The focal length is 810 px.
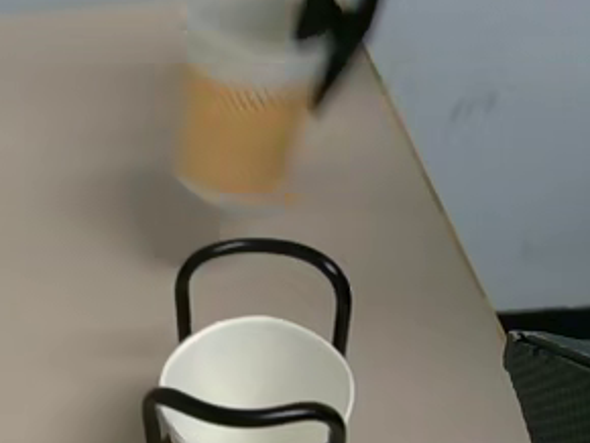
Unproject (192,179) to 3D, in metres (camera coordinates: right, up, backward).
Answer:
(-0.053, 0.021, -0.416)

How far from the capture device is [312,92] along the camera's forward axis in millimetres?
381

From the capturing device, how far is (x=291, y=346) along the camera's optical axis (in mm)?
320

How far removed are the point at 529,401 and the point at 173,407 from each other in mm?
173

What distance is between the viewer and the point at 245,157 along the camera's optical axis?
39.7 centimetres

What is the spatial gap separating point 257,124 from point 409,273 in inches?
5.63

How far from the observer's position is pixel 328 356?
1.024 ft

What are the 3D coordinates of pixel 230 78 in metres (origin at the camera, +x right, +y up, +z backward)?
(-0.030, 0.064, -0.368)

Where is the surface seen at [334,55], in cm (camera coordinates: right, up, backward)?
(1.6, 7.4, -37.4)

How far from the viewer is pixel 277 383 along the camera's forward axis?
1.070 feet

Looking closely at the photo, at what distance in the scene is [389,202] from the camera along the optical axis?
51.9 cm

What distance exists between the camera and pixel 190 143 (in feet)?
1.330

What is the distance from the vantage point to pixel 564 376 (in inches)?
3.72

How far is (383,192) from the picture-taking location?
525 mm
